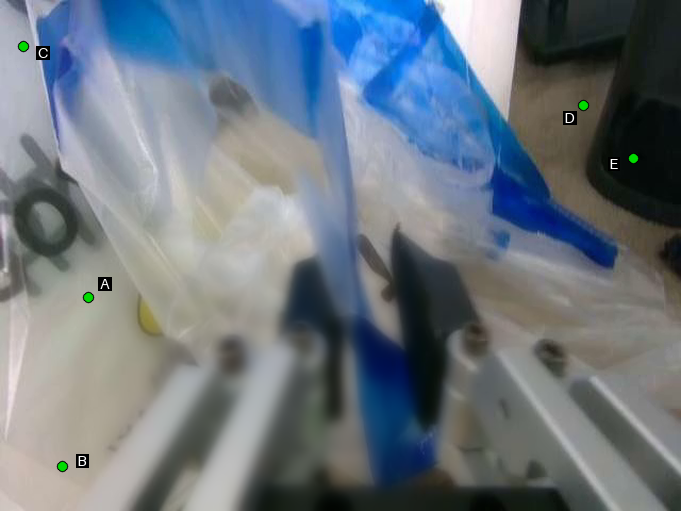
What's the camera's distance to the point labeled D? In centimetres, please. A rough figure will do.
82 centimeters
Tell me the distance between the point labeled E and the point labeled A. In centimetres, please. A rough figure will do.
79 centimeters
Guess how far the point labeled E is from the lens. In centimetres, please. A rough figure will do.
60 centimeters
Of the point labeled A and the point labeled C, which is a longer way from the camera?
the point labeled A
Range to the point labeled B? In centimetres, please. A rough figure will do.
23 centimeters
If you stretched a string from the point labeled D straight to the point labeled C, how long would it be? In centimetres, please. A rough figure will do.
100 centimeters
